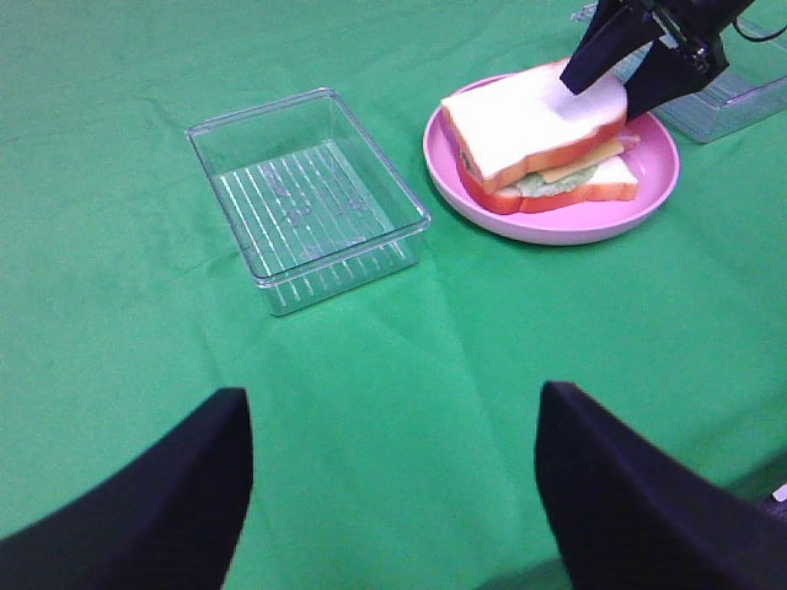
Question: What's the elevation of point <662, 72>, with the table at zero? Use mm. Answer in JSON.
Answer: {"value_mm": 100}

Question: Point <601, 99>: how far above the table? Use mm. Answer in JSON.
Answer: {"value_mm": 69}

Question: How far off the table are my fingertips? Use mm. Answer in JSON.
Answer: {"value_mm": 244}

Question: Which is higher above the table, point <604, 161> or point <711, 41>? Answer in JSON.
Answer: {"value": "point <711, 41>"}

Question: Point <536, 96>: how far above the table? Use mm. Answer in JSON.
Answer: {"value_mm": 61}

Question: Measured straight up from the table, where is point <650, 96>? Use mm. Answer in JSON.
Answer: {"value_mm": 78}

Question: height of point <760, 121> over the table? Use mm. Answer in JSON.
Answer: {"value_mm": 0}

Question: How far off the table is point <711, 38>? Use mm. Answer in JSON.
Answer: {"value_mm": 136}

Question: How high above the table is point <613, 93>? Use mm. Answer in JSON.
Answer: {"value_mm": 72}

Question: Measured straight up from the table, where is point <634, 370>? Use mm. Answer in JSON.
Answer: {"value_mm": 0}

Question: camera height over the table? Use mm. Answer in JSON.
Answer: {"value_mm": 356}

